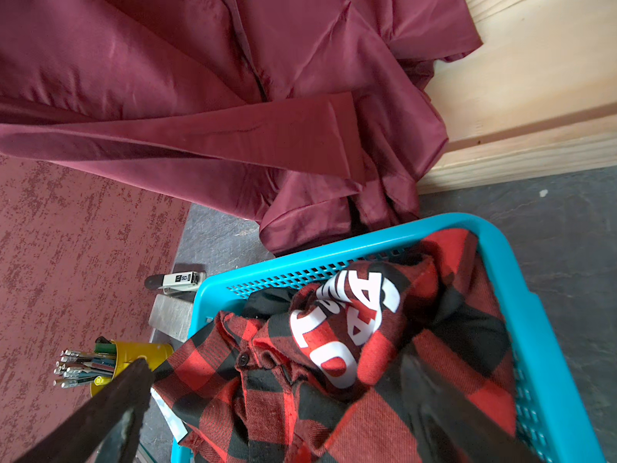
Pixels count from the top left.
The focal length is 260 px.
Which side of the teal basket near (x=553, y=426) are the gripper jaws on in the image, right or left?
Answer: Left.
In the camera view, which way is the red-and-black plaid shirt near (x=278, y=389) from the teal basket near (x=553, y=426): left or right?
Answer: Left.
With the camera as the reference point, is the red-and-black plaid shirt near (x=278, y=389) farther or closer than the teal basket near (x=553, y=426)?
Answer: Farther.
